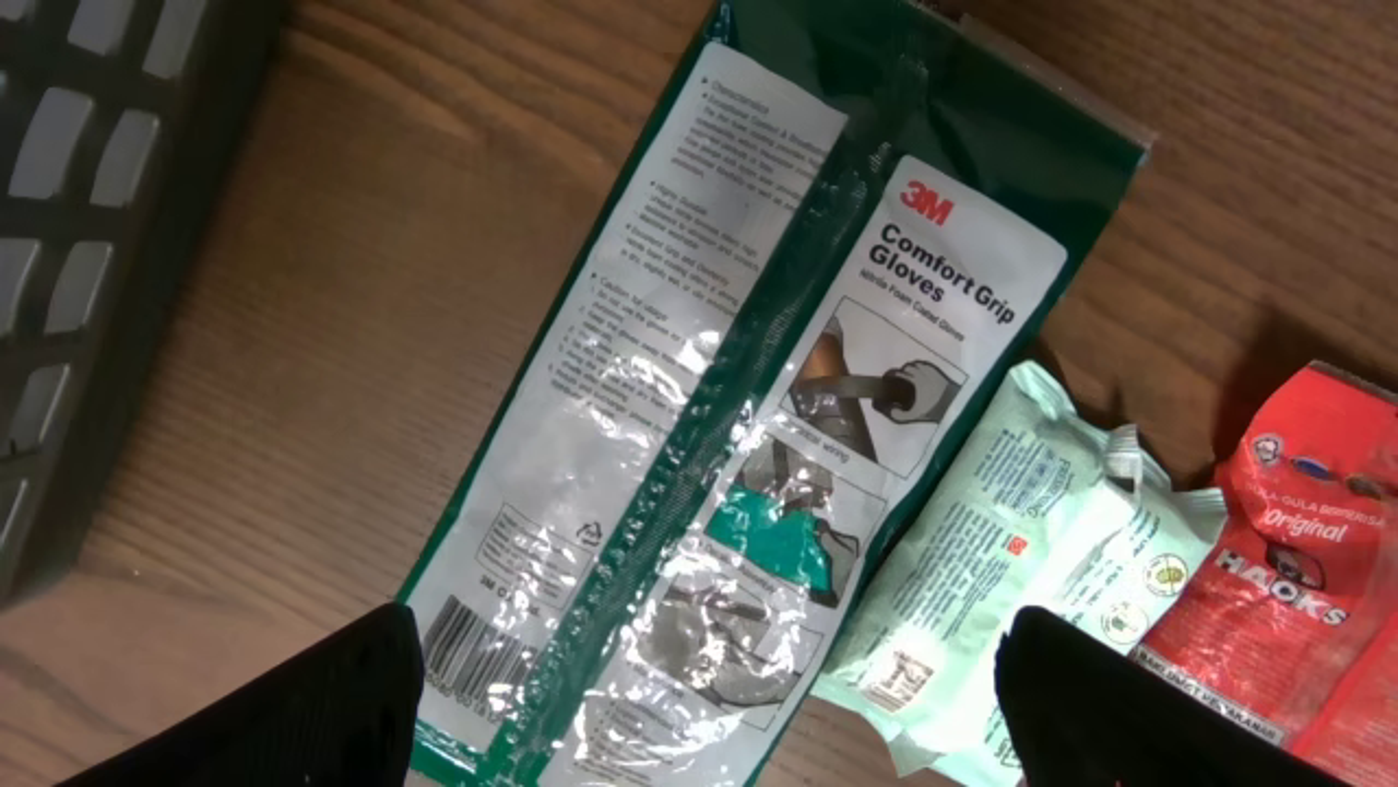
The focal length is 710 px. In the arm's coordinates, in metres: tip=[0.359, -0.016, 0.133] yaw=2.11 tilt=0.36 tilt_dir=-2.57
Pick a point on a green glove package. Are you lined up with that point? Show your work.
Green glove package: at (870, 186)
Where the gripper would land: (705, 462)
Offset right in the image ≈ 0.049 m
Offset up in the image ≈ 0.084 m
Image right, in the arm's axes = (cos(yaw), sin(yaw)) = (cos(2.11), sin(2.11)) = (-0.513, 0.858)
Image up, in the arm's axes = (-sin(yaw), cos(yaw)) = (-0.858, -0.513)
Move = offset right × image right + offset up × image up = 0.049 × (-0.513, 0.858) + 0.084 × (-0.858, -0.513) = (-0.097, -0.001) m
Goal = tip + move = (0.359, -0.016) + (-0.097, -0.001) = (0.262, -0.017) m
Distance to move = √((-0.097)² + (-0.001)²) = 0.097 m
Lined up (within 0.02 m)? 0.097 ≥ 0.02, so no
